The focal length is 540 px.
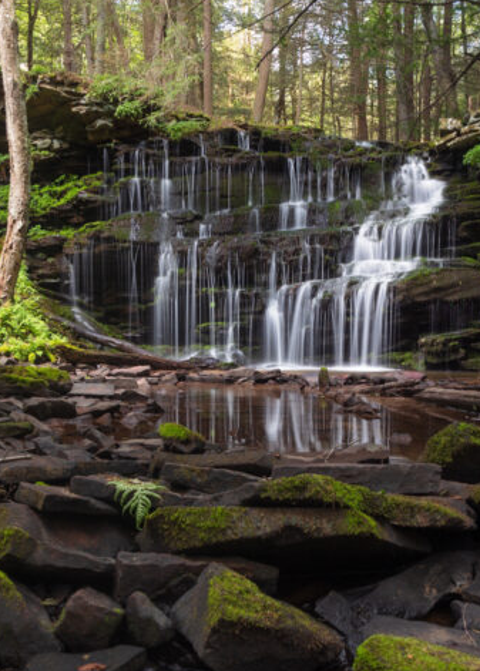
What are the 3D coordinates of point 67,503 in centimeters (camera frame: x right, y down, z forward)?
(-89, 87, 279)

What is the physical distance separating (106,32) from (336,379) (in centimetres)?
2725

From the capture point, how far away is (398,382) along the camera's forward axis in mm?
9692

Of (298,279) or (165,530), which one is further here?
(298,279)

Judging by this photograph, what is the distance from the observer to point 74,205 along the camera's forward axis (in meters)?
20.3

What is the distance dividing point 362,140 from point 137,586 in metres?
24.7

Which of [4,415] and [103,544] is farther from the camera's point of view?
[4,415]

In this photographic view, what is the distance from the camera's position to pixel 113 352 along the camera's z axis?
13253 millimetres

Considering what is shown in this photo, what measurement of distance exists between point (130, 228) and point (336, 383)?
1110 cm

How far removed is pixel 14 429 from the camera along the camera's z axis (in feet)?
15.2

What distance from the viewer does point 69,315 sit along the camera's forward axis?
50.6 ft

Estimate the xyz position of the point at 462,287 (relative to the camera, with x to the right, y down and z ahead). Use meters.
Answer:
(6.20, -1.35, 14.80)

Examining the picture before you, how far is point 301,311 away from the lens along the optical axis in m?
16.4

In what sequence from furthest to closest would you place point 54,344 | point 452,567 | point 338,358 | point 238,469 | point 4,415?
point 338,358 > point 54,344 > point 4,415 > point 238,469 > point 452,567

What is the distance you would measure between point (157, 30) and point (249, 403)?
733 inches

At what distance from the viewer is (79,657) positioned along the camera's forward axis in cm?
199

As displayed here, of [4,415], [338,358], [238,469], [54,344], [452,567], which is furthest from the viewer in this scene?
[338,358]

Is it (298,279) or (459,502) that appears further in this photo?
(298,279)

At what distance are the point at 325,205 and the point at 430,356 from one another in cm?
823

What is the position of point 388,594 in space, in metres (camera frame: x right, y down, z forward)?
(0.69, 1.21, 2.42)

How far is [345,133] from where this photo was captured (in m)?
43.5

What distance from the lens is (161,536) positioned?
8.57 ft

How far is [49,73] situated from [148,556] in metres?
22.3
